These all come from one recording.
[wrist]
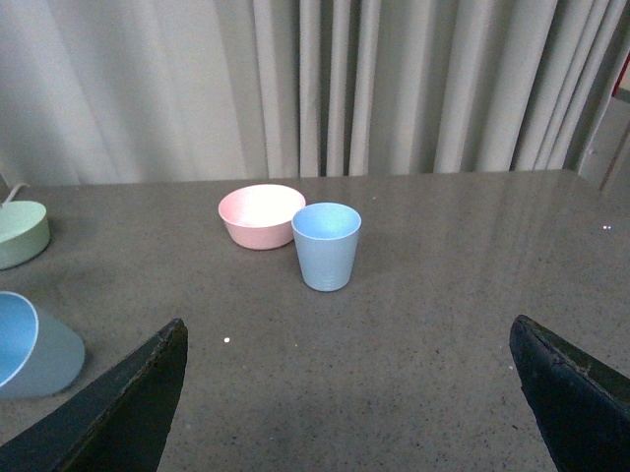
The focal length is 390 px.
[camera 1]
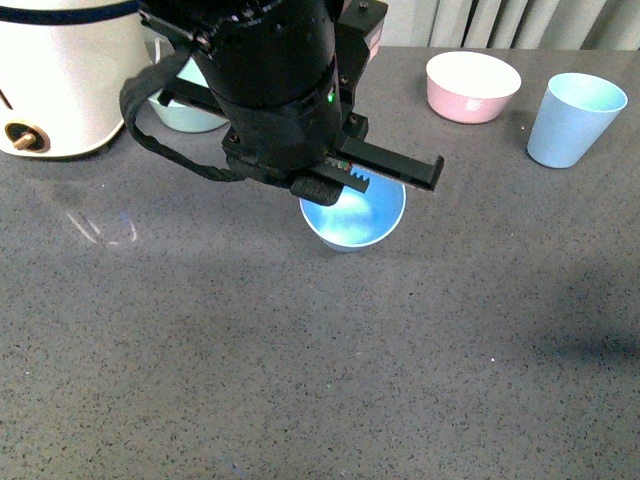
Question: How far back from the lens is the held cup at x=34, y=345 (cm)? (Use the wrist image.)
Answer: 29.9 cm.

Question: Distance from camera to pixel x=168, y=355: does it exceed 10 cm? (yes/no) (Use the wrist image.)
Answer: No.

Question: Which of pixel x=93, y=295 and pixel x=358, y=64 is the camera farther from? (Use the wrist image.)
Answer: Pixel x=358, y=64.

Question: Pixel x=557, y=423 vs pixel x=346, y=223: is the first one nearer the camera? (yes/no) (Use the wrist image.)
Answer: Yes.

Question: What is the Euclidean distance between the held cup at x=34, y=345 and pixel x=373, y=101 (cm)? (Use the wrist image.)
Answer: 56.2 cm.

